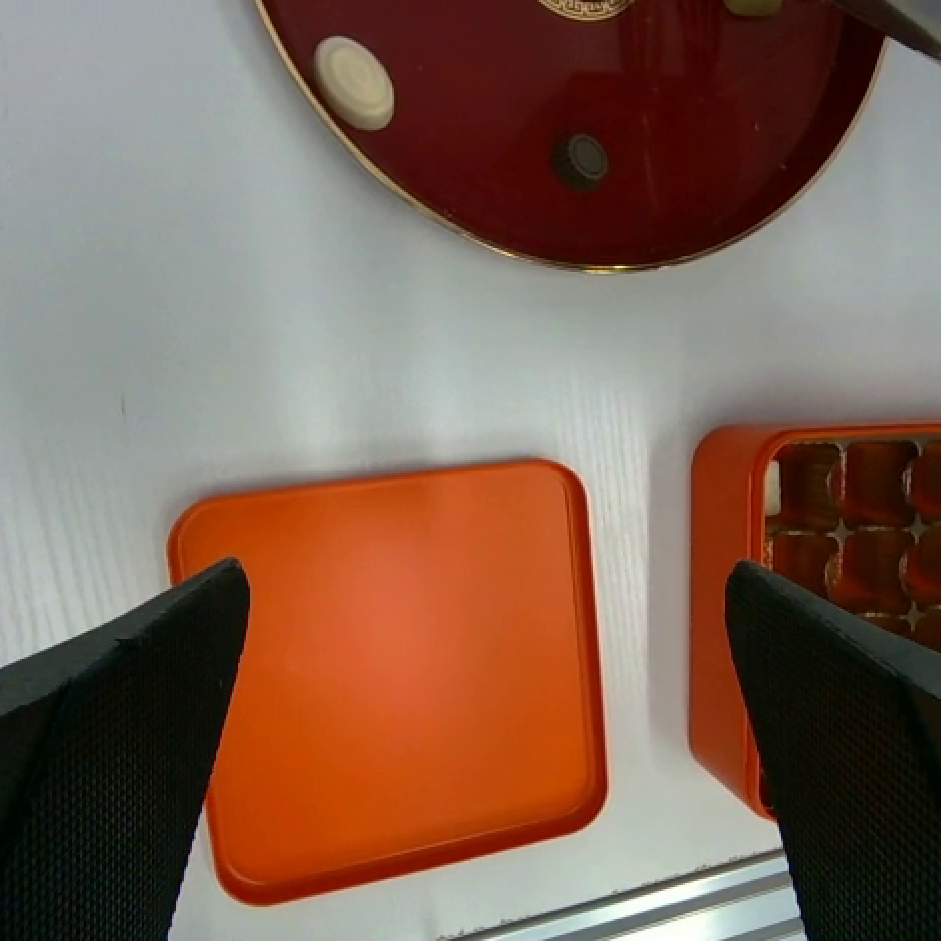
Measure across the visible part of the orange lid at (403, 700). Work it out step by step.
True size ≈ 18.6 cm
Endpoints: (370, 481), (428, 866)
Size in the image = √((428 - 370)² + (866 - 481)²) = 389 px
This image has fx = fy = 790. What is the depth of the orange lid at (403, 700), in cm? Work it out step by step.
Distance = focal length × true size / size in the image = 790 × 18.6 / 389 = 37.8 cm
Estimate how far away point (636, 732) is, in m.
0.398
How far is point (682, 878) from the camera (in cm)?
41.5
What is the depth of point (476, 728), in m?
0.373
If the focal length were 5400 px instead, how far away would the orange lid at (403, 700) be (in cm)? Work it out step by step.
Distance = focal length × true size / size in the image = 5400 × 18.6 / 389 = 258.2 cm
